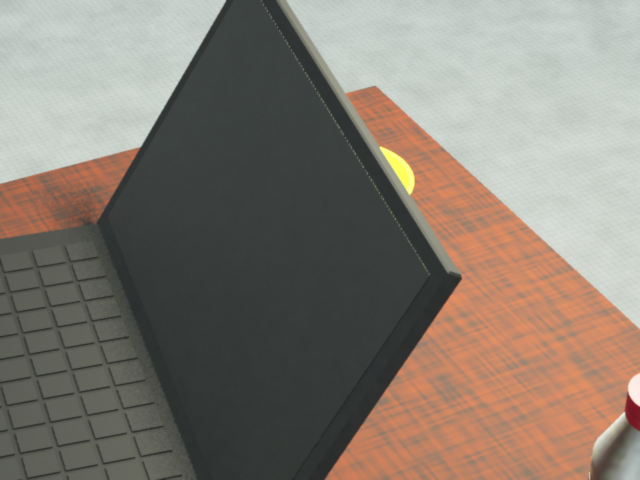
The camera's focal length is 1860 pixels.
- Depth check: which is nearer the camera, the spot at x=452, y=301 or the spot at x=595, y=469?
- The spot at x=595, y=469.
- What's the depth to the spot at x=545, y=191? In cm, please.
- Approximately 224 centimeters.
- How far does the camera sit from the spot at x=65, y=189? In cm, please.
- Approximately 114 centimeters.
- Along the viewing direction, how far away is the spot at x=281, y=399? In cm, please.
- Approximately 88 centimeters.
- Give the depth of the spot at x=541, y=90 relative to the camera. In cm, please.
- Approximately 244 centimeters.
- How far into the scene is the spot at x=425, y=68, counting from the camera? In cm, please.
- Approximately 248 centimeters.
